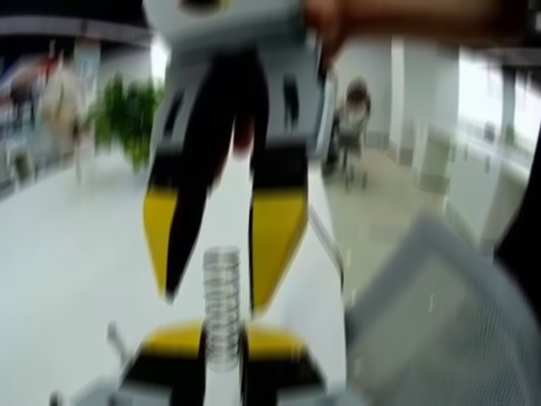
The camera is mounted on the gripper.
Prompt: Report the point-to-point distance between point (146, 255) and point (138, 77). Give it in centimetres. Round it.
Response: Approximately 633 centimetres.

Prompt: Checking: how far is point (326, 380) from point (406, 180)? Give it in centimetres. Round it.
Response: Approximately 365 centimetres.

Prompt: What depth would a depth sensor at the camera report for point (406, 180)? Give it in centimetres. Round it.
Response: Approximately 331 centimetres.

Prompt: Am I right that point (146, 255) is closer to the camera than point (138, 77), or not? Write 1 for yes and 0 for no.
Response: 1

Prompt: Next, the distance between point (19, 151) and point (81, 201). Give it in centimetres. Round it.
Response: Approximately 260 centimetres.

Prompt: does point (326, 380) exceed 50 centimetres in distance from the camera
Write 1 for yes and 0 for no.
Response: 0

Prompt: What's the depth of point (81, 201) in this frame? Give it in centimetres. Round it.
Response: Approximately 60 centimetres.

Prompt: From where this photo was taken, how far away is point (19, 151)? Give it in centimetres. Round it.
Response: Approximately 182 centimetres.

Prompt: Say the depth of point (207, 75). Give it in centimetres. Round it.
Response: Approximately 12 centimetres.

